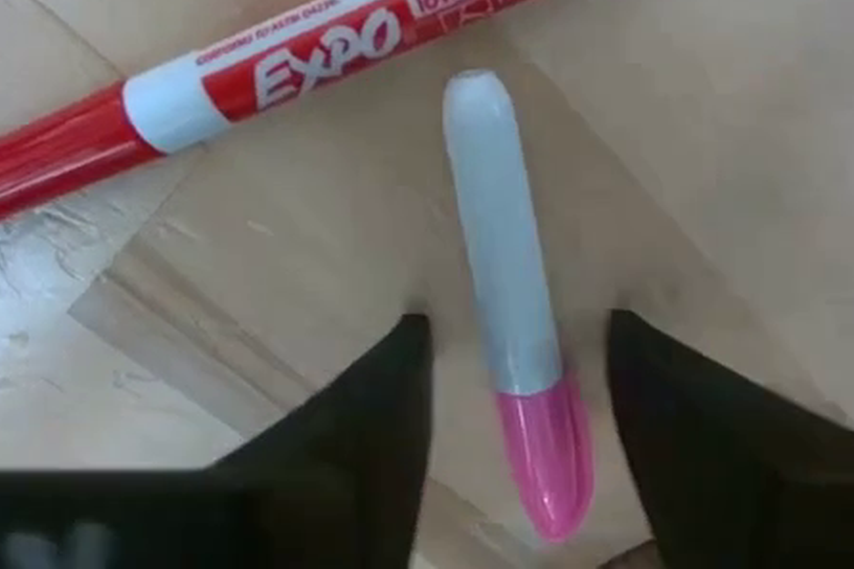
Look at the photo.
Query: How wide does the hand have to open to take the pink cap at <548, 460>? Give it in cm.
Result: 1.5 cm
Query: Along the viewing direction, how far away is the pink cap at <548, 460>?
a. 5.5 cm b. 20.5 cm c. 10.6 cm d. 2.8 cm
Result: c. 10.6 cm
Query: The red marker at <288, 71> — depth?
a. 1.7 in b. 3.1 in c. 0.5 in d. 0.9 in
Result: b. 3.1 in
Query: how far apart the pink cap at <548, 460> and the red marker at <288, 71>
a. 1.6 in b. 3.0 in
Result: b. 3.0 in
